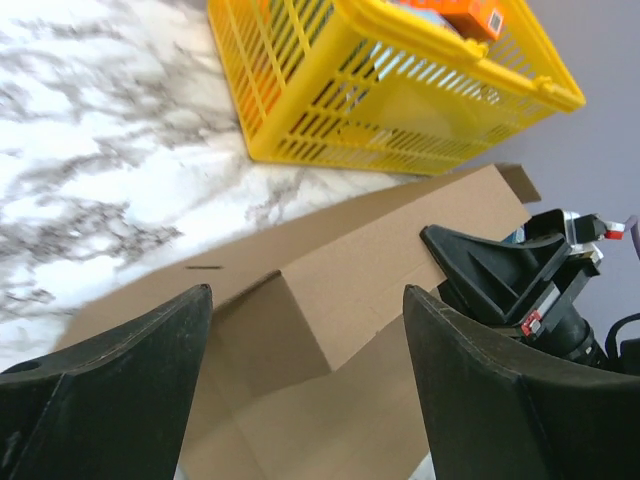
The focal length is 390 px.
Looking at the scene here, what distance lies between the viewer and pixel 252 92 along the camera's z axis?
0.436 metres

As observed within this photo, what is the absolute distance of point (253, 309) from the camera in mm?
225

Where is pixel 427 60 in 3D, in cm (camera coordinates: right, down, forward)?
(9.5, -16.8, 35.4)

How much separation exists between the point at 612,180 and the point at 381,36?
20.87 inches

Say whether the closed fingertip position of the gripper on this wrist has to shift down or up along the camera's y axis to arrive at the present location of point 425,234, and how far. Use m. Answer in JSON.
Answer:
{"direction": "up", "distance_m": 0.026}

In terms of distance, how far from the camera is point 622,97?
58.7cm

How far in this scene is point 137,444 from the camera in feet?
0.298

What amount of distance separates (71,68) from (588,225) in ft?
1.671

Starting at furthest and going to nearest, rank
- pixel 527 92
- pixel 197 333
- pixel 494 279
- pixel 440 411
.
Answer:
pixel 527 92
pixel 494 279
pixel 197 333
pixel 440 411

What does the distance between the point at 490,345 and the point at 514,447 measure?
0.085 feet

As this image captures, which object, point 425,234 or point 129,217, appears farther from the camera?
point 129,217

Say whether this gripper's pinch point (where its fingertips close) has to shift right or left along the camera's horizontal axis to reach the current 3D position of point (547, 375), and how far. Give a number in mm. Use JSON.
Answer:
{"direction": "right", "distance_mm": 44}

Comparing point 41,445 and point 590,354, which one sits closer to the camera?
point 41,445

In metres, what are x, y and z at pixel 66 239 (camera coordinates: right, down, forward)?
(-0.212, -0.004, 0.321)

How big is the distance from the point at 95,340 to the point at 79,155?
33.3 cm

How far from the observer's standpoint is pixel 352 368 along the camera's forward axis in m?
0.427

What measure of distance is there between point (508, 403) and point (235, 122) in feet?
1.568

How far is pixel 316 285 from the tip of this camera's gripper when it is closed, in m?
0.063

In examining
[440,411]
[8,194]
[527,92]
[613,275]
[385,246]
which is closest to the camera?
[440,411]

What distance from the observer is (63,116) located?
365 mm

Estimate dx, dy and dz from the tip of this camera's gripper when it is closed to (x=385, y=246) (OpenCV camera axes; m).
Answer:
(0.046, -0.018, 0.101)

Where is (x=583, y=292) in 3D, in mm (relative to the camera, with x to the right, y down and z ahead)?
(463, 85, 688)

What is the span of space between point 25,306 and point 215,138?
0.259 metres

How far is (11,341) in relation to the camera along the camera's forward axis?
0.274 meters

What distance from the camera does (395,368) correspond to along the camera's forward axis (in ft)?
1.514

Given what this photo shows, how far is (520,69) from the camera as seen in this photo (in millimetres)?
594

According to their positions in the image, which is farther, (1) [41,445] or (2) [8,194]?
(2) [8,194]
